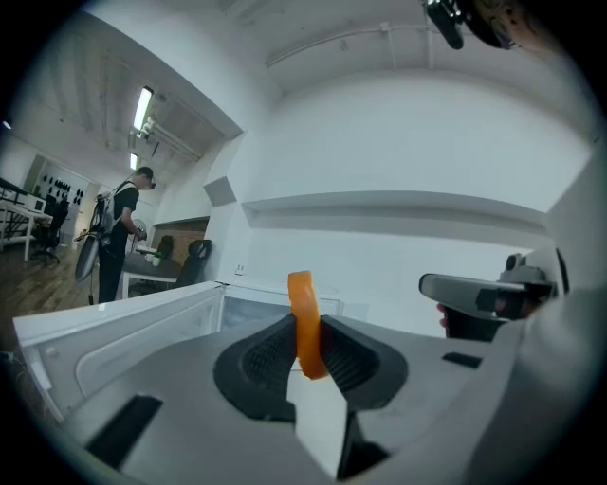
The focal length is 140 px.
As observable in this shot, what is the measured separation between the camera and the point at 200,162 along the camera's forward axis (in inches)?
84.59

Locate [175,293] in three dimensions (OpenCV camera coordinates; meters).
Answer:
(-0.219, 0.086, 0.185)

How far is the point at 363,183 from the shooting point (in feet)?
2.042

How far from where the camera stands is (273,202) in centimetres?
92.1

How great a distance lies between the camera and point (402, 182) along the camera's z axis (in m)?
0.540

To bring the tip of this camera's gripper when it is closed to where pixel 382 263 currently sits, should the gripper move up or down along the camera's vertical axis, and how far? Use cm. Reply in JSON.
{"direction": "down", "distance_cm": 5.3}

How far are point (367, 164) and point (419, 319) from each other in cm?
79.2

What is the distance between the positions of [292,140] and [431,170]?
92.6 cm

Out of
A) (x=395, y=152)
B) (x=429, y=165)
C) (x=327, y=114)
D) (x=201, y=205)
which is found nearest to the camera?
(x=429, y=165)

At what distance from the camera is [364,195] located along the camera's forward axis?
65.0 centimetres

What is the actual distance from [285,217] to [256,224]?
0.282 metres

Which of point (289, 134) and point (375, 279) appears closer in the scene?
point (375, 279)

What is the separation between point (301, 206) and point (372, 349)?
0.913 meters

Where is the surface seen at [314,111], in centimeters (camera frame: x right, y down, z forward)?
(7.4, -109.8, 94.5)

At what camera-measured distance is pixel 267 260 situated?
97.6 centimetres

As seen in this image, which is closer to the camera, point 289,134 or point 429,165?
point 429,165

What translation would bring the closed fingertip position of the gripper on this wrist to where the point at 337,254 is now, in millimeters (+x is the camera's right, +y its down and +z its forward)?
(165, 13, 657)

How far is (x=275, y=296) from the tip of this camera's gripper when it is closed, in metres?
0.279

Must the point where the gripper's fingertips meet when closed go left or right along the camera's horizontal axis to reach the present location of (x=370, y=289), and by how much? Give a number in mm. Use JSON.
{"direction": "right", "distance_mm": 309}

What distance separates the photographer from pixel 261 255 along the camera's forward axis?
1.015 m

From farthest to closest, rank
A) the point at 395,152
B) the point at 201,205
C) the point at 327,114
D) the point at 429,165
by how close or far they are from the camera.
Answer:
the point at 201,205 → the point at 327,114 → the point at 395,152 → the point at 429,165

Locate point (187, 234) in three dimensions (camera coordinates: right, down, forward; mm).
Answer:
(-1836, -122, 1851)

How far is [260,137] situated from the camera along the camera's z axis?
1.125 m

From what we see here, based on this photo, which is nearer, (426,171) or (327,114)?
(426,171)

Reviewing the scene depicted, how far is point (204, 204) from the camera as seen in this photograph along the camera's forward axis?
1.468 meters

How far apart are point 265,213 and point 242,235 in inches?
9.79

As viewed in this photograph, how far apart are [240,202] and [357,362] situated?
3.785 ft
